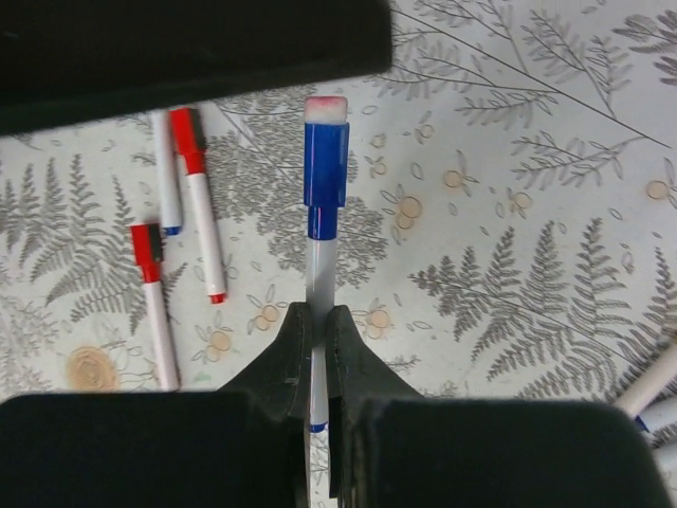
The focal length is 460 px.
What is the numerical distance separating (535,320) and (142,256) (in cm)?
21.2

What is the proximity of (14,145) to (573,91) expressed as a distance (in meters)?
0.320

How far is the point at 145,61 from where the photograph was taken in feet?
0.220

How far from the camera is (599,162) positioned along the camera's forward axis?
20.9 centimetres

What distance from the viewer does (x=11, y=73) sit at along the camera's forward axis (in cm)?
6.0

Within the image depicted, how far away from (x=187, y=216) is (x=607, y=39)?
224 millimetres

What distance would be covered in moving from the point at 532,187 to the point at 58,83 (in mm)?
202

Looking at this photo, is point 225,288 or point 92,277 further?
point 92,277

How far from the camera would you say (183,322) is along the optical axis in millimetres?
268

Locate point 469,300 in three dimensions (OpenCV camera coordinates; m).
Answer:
(0.065, 0.023, 0.229)

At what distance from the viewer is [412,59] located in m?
0.222

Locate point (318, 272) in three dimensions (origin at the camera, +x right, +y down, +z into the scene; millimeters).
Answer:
(-6, 6, 137)

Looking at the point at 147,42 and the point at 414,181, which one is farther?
the point at 414,181

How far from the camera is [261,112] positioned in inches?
9.53

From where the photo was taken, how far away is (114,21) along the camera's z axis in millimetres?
64

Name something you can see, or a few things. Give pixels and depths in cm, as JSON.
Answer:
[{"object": "pen", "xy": [321, 277], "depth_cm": 13.7}]

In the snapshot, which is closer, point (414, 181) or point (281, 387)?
point (281, 387)

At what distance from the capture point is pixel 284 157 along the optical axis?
242 millimetres
